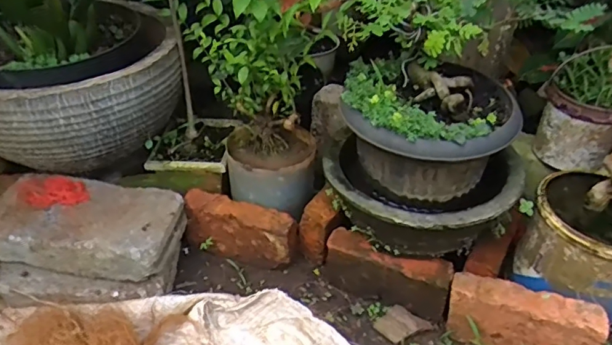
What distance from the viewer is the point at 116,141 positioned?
0.79 m

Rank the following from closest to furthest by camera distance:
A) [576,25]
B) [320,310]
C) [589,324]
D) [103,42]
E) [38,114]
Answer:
1. [576,25]
2. [589,324]
3. [38,114]
4. [320,310]
5. [103,42]

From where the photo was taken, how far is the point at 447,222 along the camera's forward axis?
62.3cm

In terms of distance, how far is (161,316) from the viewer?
71.8cm

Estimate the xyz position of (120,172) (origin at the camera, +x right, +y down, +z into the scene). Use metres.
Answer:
(-0.353, -0.001, 0.929)

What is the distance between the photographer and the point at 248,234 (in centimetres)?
79.7

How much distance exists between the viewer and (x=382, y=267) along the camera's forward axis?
28.55 inches

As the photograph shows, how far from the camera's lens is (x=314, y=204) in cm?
81.3

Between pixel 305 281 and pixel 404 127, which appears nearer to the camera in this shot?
pixel 404 127

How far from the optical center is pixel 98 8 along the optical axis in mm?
891

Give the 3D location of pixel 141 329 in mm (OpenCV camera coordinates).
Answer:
(-238, 227, 708)

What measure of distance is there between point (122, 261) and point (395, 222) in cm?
38.8

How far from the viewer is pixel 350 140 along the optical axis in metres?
0.74

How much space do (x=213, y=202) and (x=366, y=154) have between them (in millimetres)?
280

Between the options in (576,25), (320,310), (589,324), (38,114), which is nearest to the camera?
(576,25)

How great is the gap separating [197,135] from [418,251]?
45.2 cm

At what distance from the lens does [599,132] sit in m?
0.72

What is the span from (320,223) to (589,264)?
380mm

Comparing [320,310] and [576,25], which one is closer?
[576,25]

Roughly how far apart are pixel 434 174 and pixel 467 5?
0.21 meters

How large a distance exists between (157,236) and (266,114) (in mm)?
279

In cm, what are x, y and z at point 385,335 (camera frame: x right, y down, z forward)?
(12.1, 24.6, 74.0)

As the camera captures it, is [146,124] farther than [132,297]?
Yes
